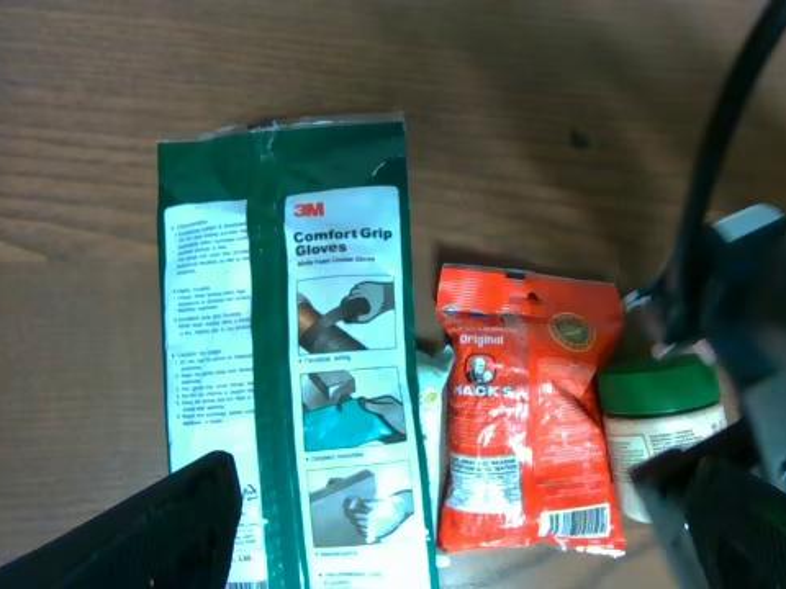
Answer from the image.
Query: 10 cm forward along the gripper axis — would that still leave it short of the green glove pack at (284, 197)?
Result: Yep
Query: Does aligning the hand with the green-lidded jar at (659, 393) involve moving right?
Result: Yep
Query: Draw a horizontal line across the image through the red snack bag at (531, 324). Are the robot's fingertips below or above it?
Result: Below
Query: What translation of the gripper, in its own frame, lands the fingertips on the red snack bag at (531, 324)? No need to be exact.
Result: Right: 4 cm; down: 8 cm; forward: 19 cm
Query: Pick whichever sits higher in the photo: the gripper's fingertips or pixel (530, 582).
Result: The gripper's fingertips
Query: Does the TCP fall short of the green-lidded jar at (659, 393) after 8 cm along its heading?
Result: Yep
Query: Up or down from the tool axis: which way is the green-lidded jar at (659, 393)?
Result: Down
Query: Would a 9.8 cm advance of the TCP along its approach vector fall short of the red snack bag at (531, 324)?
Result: Yep
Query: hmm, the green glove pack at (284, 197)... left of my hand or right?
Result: Left
